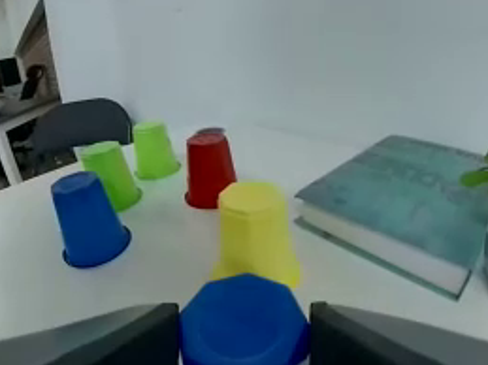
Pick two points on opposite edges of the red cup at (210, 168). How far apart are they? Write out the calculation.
Physical size ≈ 5.4 cm
Edges: (188, 168), (235, 170)
Size in pixels = √((235 − 188)² + (170 − 168)²) = 47 px
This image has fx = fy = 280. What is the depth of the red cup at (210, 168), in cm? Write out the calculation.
Depth = focal length × physical size / size in pixels = 280 × 5.4 / 47 = 32.2 cm
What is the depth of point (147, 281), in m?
0.234
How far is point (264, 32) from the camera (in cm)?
52.9
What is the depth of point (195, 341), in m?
0.087
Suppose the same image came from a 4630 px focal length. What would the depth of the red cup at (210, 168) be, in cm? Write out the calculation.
Depth = focal length × physical size / size in pixels = 4630 × 5.4 / 47 = 532.0 cm
